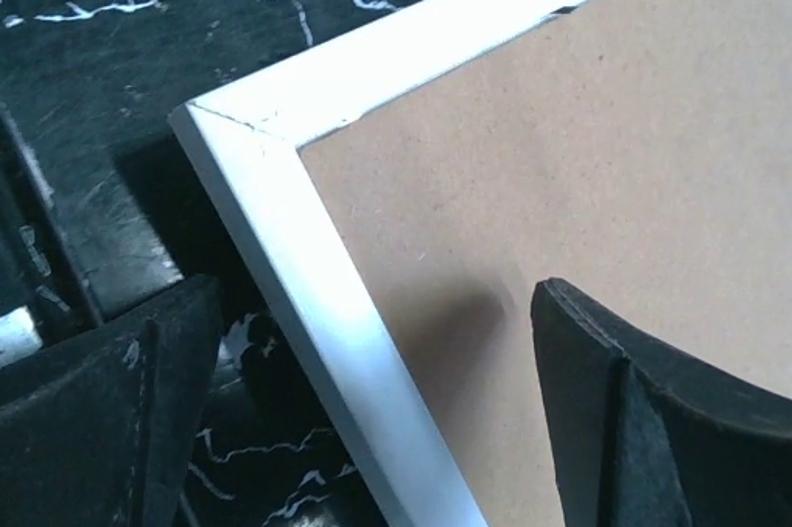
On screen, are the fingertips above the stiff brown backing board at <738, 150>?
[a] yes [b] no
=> b
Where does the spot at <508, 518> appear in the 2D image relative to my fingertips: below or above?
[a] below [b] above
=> a
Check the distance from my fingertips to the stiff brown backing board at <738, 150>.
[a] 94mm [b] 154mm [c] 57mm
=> b
